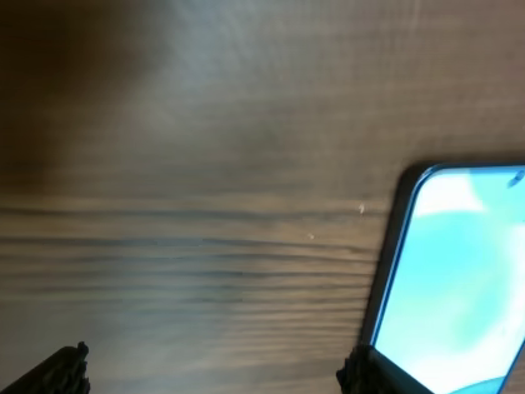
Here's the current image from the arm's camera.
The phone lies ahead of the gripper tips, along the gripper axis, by 56 millimetres.
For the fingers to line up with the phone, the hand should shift 99 millimetres to the right.
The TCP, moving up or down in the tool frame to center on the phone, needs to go 12 millimetres up.
